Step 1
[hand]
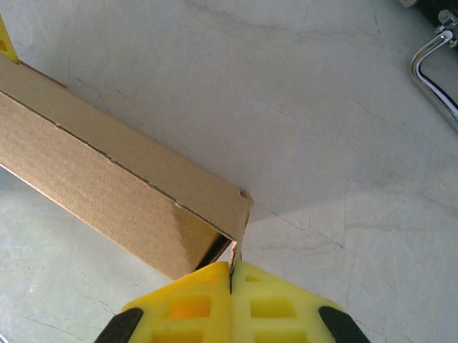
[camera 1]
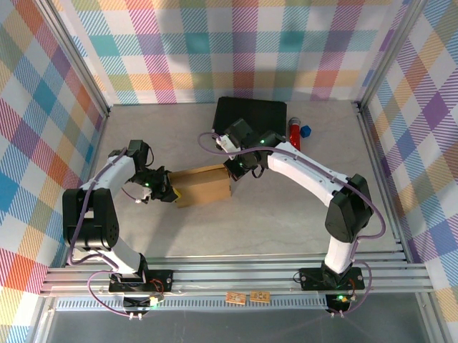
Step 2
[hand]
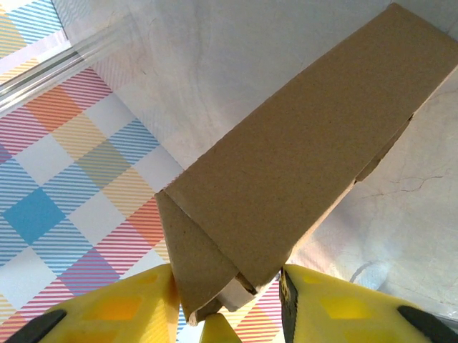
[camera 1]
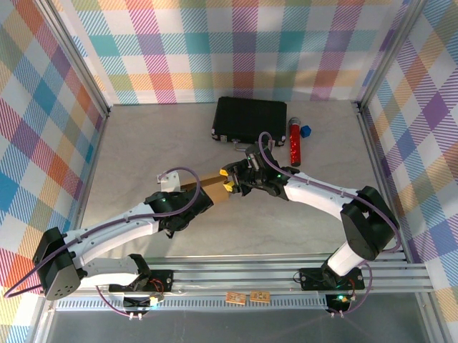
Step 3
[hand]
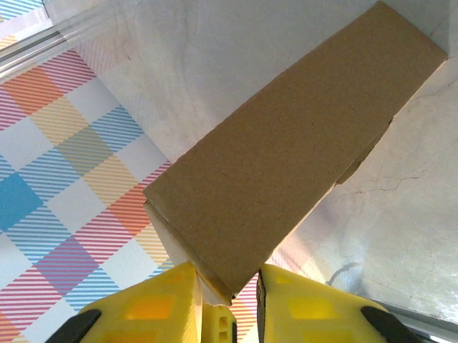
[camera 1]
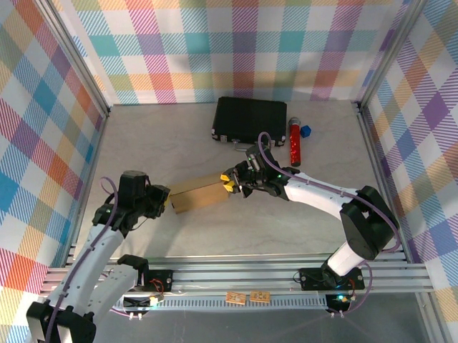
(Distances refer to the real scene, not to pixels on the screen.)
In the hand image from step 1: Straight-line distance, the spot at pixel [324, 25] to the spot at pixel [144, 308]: 26.7 cm.
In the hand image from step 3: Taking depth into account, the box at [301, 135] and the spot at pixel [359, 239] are 21.6 cm apart.
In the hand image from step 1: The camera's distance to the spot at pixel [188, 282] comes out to 7.6 cm.
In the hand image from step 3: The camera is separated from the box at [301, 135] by 10.0 cm.
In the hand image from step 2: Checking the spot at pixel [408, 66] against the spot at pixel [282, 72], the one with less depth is the spot at pixel [408, 66].
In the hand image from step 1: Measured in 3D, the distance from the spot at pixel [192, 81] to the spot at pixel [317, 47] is 11.6 cm.
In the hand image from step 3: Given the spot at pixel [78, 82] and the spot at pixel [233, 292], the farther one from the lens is the spot at pixel [78, 82].
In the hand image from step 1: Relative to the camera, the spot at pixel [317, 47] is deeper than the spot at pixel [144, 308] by 18.4 cm.
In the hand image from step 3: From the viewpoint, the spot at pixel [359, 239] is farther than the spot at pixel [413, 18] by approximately 14.6 cm.
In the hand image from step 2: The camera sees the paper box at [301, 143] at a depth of 9.6 cm.
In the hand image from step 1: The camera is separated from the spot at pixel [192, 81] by 25.7 cm.
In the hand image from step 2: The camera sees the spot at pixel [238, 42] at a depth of 22.7 cm.
